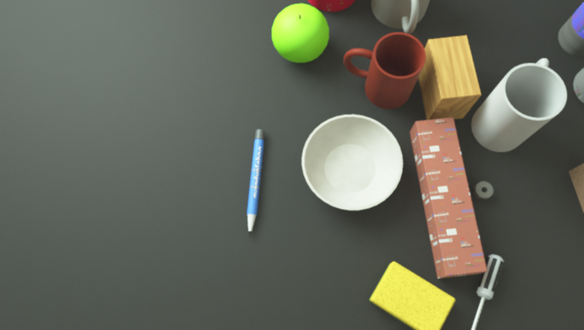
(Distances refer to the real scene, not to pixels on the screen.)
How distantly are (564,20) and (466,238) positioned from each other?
0.383 meters

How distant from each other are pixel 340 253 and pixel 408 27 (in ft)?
1.055

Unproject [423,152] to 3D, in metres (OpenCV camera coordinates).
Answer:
(0.171, -0.016, 0.628)

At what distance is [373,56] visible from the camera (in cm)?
61.2

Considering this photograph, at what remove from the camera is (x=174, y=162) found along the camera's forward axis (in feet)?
2.229

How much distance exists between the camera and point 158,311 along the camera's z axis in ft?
2.037

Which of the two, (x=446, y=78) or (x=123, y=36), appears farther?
(x=123, y=36)

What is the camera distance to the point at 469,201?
0.608 metres

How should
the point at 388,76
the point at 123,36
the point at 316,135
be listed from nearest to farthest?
the point at 388,76 → the point at 316,135 → the point at 123,36

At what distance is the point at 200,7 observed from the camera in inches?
29.62

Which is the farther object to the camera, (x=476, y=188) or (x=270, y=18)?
(x=270, y=18)

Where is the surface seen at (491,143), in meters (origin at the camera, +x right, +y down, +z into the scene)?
(0.267, -0.029, 0.651)

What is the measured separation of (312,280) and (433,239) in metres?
0.163

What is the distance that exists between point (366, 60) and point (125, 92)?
1.174ft

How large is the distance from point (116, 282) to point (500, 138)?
1.747 feet

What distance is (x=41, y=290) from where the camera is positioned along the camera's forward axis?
0.634m

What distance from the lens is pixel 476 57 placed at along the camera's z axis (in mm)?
711

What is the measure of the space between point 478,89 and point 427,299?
0.882ft

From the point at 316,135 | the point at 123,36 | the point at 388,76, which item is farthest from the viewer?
the point at 123,36

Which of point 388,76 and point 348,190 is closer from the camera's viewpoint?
point 388,76

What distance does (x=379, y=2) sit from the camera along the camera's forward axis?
0.702 metres

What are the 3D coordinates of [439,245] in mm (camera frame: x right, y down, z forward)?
(181, 99, 598)

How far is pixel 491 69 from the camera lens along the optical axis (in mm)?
705
